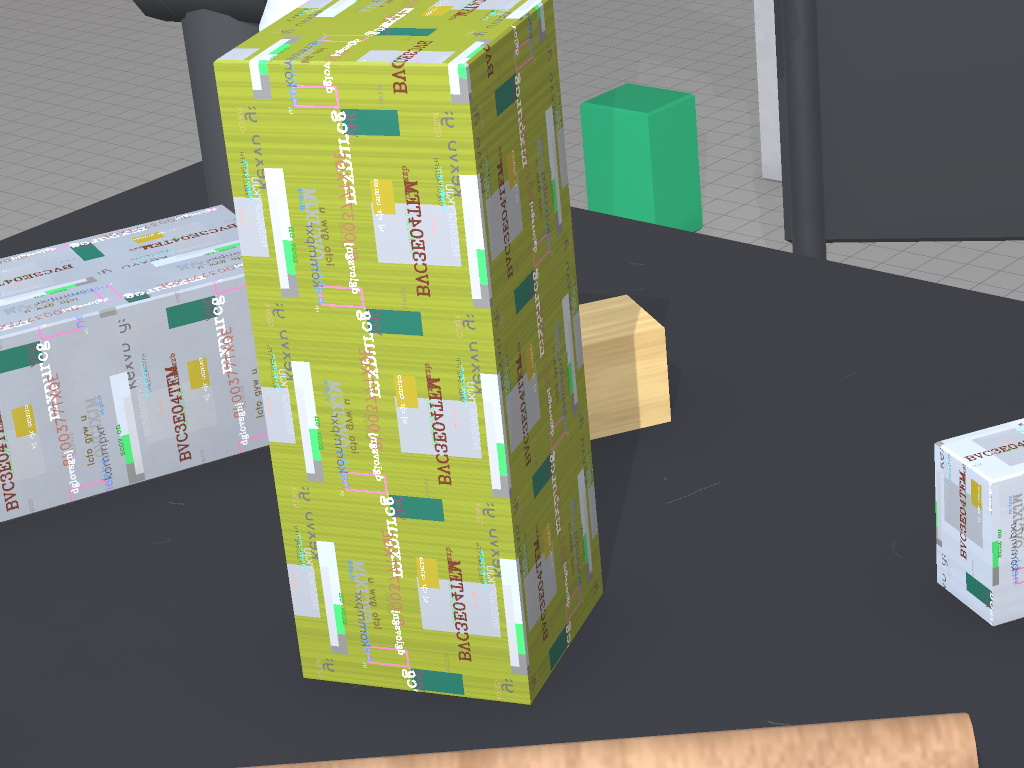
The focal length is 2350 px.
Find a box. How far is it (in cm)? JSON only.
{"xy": [418, 338], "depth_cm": 64.8}
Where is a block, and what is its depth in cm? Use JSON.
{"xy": [623, 367], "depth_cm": 84.3}
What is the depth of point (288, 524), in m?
0.690
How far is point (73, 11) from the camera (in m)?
5.252
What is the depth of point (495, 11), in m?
0.654
